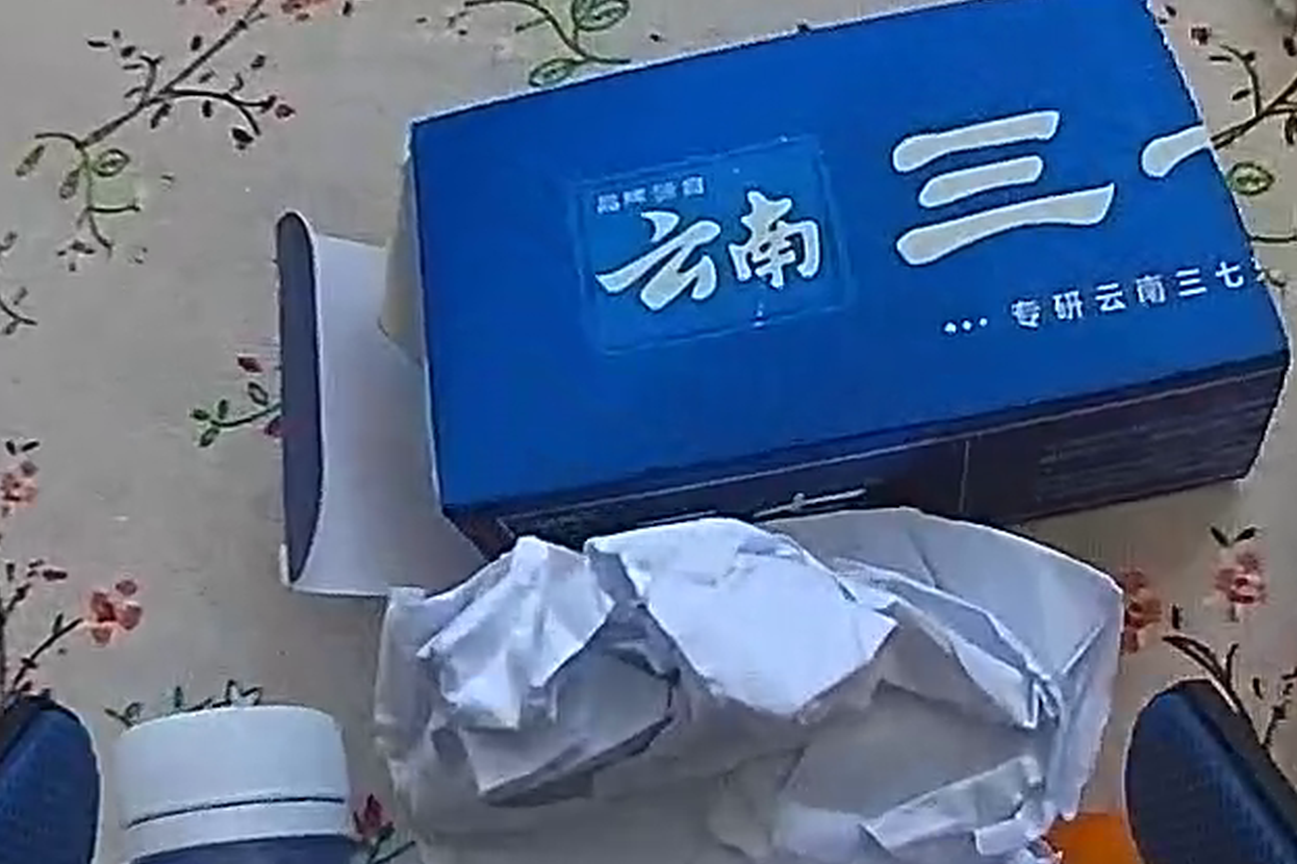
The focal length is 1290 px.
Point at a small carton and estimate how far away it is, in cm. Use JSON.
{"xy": [921, 259], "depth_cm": 15.1}
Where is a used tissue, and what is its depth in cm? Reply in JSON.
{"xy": [723, 783], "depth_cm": 11.9}
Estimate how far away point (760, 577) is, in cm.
10.7
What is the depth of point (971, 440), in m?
0.15
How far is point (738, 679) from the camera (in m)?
0.10
